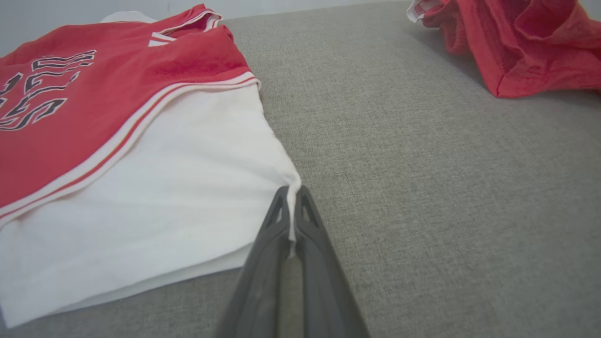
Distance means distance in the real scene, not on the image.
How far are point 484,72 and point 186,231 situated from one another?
8.91 inches

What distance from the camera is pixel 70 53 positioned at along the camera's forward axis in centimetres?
24.2

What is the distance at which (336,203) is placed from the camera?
0.115m

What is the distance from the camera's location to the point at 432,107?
156 millimetres

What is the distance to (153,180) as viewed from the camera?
4.89 inches

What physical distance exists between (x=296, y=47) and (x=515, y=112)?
184mm

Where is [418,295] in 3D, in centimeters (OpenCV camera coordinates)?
(4.6, 4.3, 9.1)

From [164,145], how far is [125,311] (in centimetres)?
8.7

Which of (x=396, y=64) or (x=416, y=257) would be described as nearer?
(x=416, y=257)

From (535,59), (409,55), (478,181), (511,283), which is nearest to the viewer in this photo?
(511,283)

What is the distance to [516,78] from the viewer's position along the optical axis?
0.511 feet

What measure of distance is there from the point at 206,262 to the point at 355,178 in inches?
3.29

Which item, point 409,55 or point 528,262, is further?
point 409,55

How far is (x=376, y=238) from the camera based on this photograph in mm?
104

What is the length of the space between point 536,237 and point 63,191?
0.244 m

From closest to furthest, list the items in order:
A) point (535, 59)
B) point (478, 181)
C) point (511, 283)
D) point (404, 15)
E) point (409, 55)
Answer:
point (511, 283), point (478, 181), point (535, 59), point (409, 55), point (404, 15)

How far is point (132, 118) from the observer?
5.69 inches

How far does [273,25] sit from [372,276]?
0.292m

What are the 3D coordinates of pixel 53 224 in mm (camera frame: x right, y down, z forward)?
(-129, 19, 113)

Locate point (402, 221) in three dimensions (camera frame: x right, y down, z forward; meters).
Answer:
(0.048, 0.016, 0.109)

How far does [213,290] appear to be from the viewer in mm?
97

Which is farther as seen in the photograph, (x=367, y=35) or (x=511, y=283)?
(x=367, y=35)

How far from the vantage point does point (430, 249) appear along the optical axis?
0.331ft
